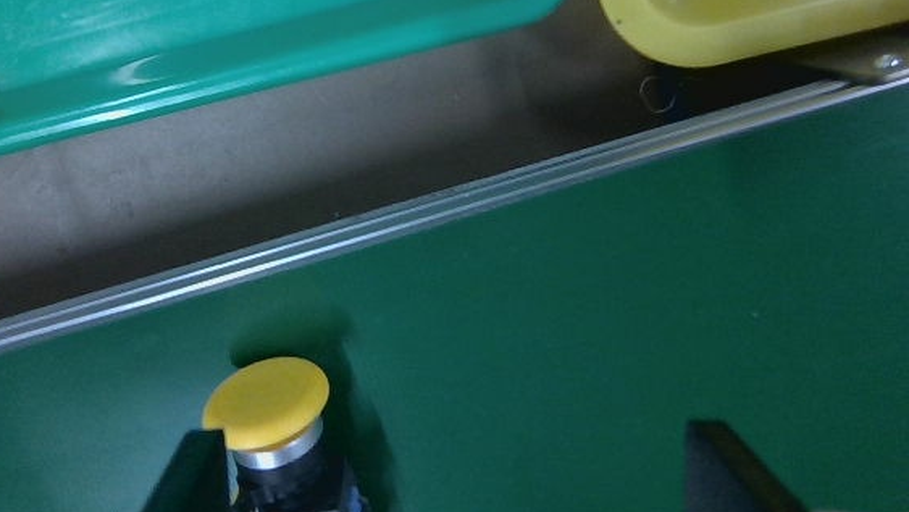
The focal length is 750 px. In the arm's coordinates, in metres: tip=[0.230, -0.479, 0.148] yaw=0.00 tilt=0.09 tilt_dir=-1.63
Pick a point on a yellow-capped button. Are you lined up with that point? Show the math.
Yellow-capped button: at (268, 404)
Where the gripper would land: (434, 303)
Offset right in the image ≈ -0.051 m
Offset up in the image ≈ -0.024 m
Image right, in the arm's axes = (cos(yaw), sin(yaw)) = (cos(0.00), sin(0.00)) = (1.000, 0.000)
Image up, in the arm's axes = (-sin(yaw), cos(yaw)) = (0.000, 1.000)
Move = offset right × image right + offset up × image up = -0.051 × (1.000, 0.000) + (-0.024) × (0.000, 1.000) = (-0.051, -0.024) m
Goal = tip + move = (0.230, -0.479) + (-0.051, -0.024) = (0.179, -0.503) m
Length of the move = √((-0.051)² + (-0.024)²) = 0.056 m
Lined up (within 0.02 m)? 0.056 ≥ 0.02, so no
